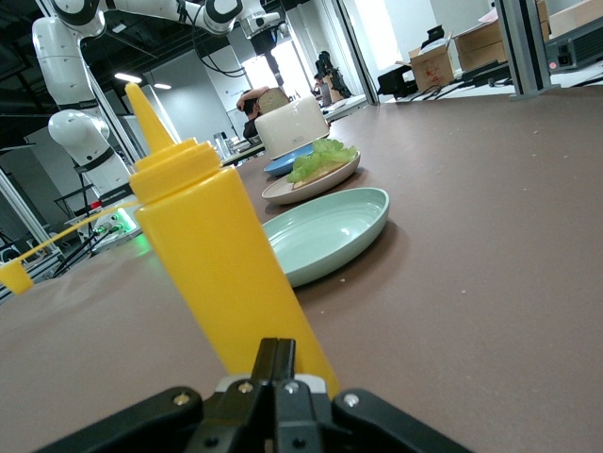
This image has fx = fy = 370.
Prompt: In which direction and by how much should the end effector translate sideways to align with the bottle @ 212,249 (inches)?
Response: left: 0.8

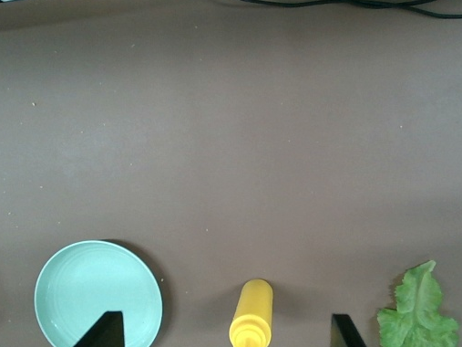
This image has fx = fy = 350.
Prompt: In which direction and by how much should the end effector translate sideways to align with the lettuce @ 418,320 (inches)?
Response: right: 9.9

